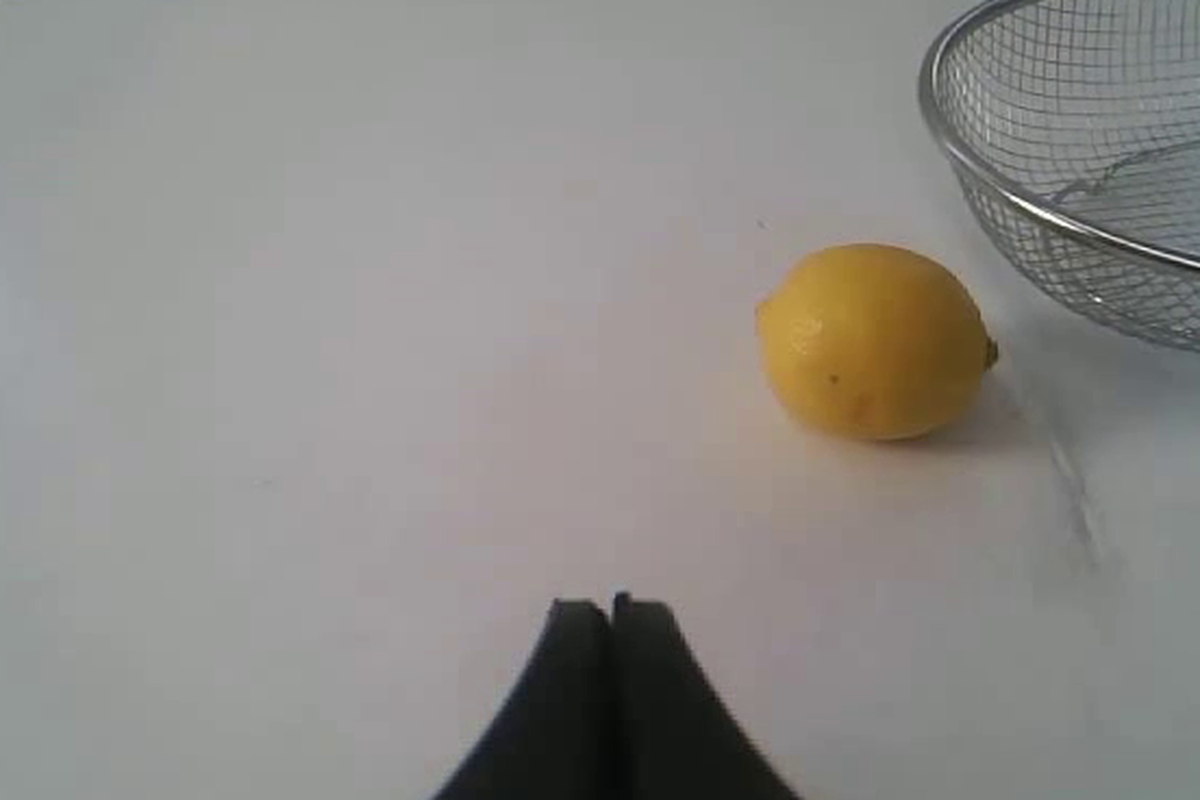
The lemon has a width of 2.5 inches.
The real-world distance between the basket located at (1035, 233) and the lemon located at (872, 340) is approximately 2.6 inches.
